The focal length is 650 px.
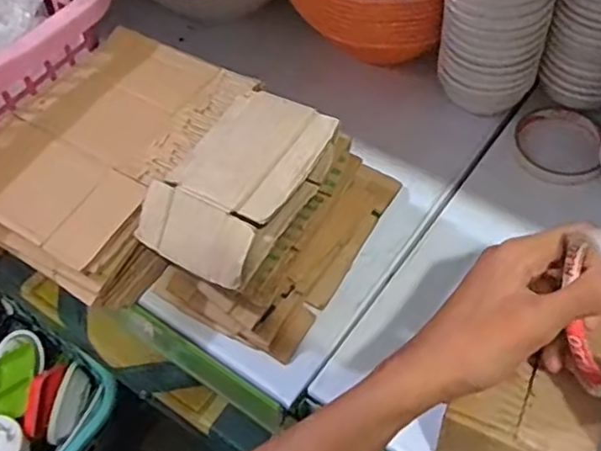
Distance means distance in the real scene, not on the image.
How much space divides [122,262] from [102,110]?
135mm

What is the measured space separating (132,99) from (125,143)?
0.163 ft

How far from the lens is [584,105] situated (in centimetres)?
59.6

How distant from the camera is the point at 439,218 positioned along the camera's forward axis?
1.804 ft

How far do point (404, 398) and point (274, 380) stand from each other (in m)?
0.151

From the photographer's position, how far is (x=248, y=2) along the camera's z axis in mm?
694

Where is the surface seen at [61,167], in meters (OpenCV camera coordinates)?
(-0.179, -0.043, 0.488)

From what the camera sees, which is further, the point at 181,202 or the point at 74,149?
the point at 74,149

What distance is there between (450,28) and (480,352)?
12.88 inches

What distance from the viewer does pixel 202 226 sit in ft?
1.379

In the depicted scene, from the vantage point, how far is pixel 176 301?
0.512m

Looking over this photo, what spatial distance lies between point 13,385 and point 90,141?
447 millimetres

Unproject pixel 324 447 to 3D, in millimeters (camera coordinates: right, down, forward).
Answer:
(13, 117, 347)

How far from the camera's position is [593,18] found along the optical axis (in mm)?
517

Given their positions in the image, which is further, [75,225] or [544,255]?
[75,225]

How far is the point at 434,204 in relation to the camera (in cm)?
55.8

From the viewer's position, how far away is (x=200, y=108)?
510mm

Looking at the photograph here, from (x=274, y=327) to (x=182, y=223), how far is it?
0.107 meters

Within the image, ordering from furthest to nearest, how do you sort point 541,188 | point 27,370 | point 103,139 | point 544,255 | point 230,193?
1. point 27,370
2. point 541,188
3. point 103,139
4. point 230,193
5. point 544,255

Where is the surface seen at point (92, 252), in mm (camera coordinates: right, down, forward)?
(-142, 18, 446)

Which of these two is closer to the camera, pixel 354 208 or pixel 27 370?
pixel 354 208

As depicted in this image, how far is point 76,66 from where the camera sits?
55.8 centimetres

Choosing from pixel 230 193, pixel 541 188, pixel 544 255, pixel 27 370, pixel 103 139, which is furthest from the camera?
pixel 27 370
